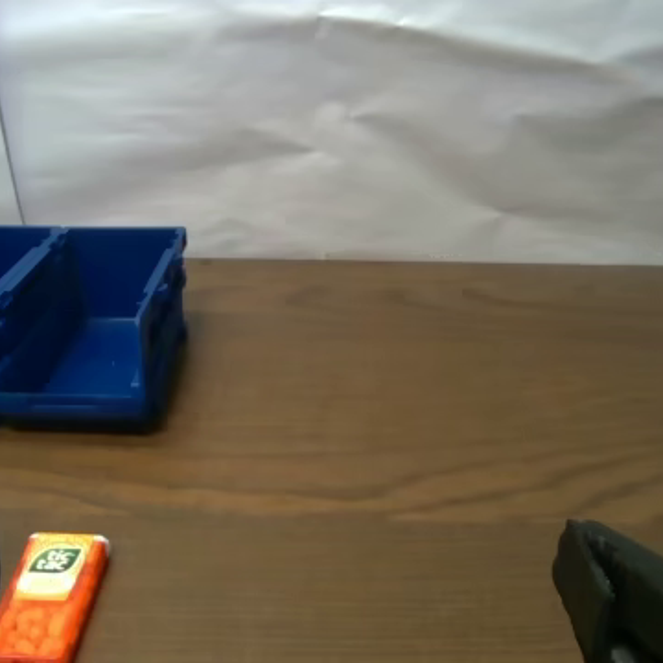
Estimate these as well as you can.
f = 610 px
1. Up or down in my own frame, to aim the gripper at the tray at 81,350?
Down
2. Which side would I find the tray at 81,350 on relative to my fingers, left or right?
Left
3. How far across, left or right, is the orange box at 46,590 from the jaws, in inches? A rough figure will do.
Left: 4 in
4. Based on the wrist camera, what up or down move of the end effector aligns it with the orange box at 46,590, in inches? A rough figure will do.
Down: 6 in
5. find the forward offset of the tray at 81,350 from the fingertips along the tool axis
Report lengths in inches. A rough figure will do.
About 13 in
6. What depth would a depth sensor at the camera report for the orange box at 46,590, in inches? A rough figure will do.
About 10 in
